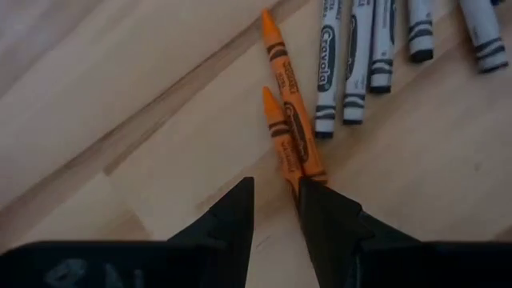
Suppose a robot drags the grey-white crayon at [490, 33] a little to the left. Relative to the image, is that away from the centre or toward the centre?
toward the centre
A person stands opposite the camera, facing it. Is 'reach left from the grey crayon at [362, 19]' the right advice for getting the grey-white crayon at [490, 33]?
yes
